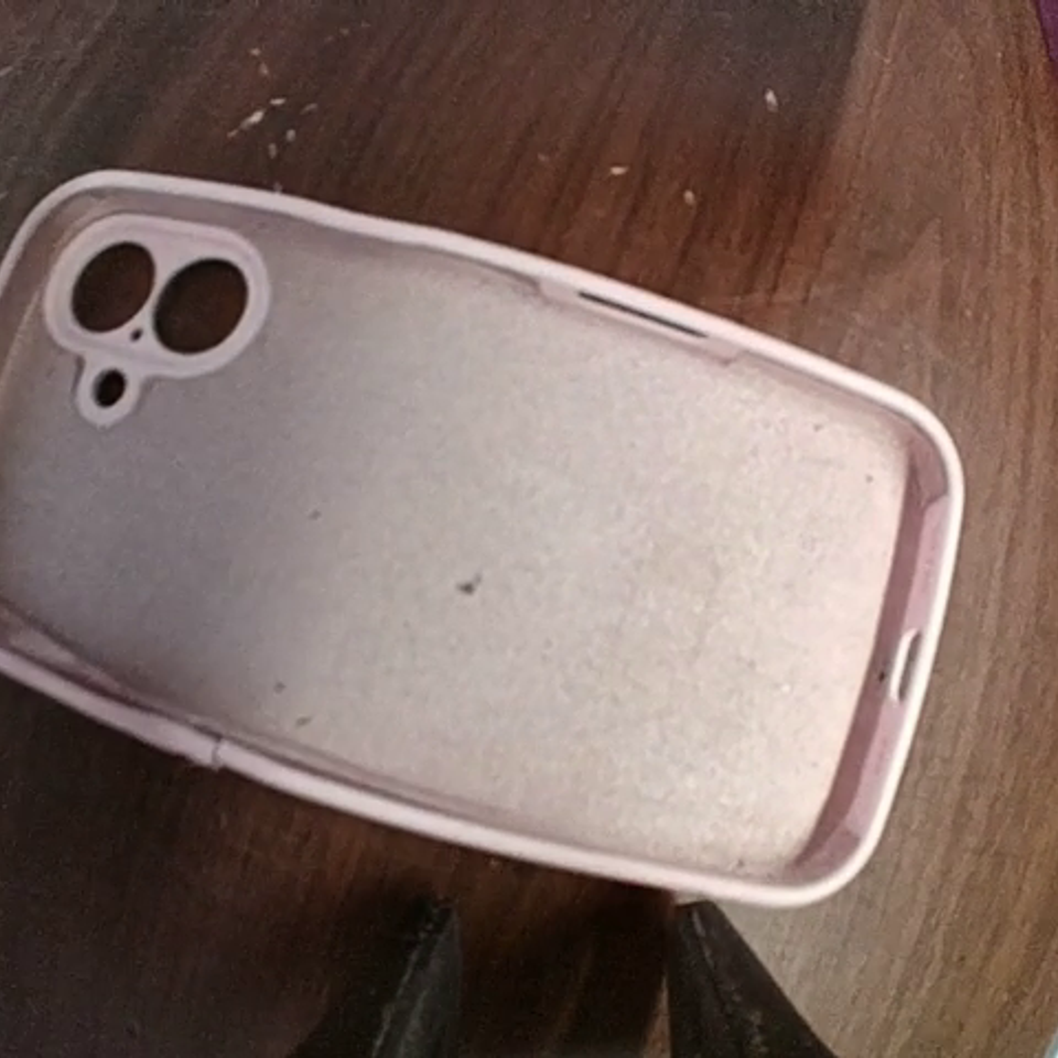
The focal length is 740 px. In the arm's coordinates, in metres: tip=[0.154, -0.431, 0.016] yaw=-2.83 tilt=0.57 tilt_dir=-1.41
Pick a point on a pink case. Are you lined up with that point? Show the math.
Pink case: pixel (501, 552)
Spot straight below the gripper: (562, 922)
Offset right in the picture ≈ -0.009 m
Offset up in the picture ≈ 0.053 m
Picture right, in the arm's axes = (cos(yaw), sin(yaw)) = (cos(-2.83), sin(-2.83)) = (-0.952, -0.307)
Picture up, in the arm's axes = (-sin(yaw), cos(yaw)) = (0.307, -0.952)
Move = offset right × picture right + offset up × picture up = -0.009 × (-0.952, -0.307) + 0.053 × (0.307, -0.952) = (0.025, -0.048) m
Target = tip + move = (0.154, -0.431) + (0.025, -0.048) = (0.179, -0.479) m
Distance to move = √(0.025² + (-0.048)²) = 0.054 m
Lined up (within 0.02 m)? 0.054 ≥ 0.02, so no
